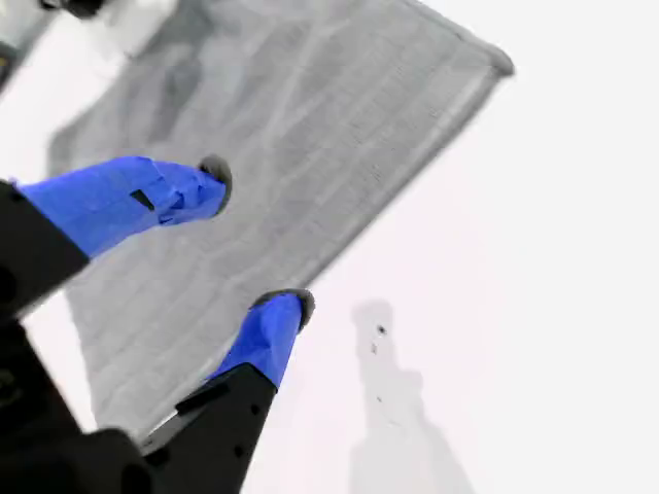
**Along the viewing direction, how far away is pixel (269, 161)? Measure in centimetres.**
26.5 cm.

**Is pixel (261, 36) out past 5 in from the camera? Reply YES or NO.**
YES.

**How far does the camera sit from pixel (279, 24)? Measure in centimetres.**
29.6 cm.

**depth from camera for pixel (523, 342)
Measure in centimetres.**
16.5 cm.

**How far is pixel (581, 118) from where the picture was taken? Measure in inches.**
7.1 in.

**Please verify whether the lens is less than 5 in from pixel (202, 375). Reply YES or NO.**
NO.

